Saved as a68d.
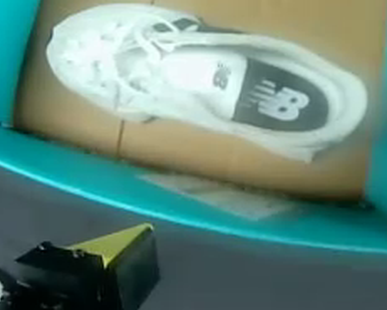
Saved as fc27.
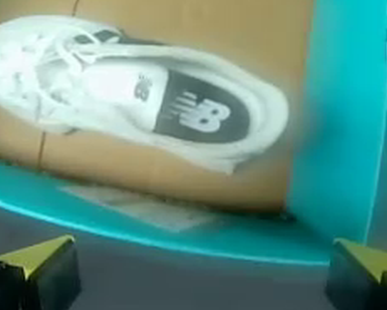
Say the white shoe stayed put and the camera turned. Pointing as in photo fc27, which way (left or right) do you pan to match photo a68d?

Left

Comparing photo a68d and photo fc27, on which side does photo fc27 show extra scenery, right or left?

Right

